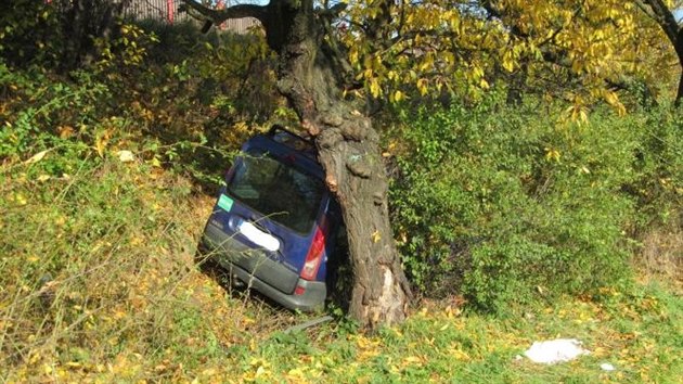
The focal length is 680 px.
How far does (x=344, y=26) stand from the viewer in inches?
338

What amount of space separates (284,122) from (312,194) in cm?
348

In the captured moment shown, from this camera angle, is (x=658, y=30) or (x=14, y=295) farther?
(x=658, y=30)

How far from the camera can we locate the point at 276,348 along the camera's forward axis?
237 inches

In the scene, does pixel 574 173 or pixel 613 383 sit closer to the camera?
pixel 613 383

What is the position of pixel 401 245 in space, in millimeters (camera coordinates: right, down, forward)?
(648, 578, 7352)

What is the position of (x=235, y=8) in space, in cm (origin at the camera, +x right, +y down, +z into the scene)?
(-107, -185, 688)

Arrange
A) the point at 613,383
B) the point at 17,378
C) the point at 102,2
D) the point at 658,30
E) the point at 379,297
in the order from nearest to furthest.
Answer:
the point at 17,378, the point at 613,383, the point at 379,297, the point at 102,2, the point at 658,30

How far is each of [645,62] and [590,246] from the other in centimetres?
662

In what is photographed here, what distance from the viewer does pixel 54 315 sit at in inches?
177

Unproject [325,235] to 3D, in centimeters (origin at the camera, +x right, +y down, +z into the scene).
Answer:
(-16, 45, 704)

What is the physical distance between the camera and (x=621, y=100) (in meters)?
11.0

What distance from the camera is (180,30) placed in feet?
46.1

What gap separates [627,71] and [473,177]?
6.07m

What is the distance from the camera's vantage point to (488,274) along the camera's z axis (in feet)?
23.4

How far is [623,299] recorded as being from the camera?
26.7 ft

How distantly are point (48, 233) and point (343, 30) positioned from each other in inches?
196

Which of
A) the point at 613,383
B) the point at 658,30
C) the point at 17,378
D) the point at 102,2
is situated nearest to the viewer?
the point at 17,378

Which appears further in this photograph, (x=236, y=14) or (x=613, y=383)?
(x=236, y=14)

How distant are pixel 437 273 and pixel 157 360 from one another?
11.0 feet

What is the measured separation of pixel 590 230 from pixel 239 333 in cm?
391

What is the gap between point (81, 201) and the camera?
5363 millimetres

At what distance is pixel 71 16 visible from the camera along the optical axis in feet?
35.6
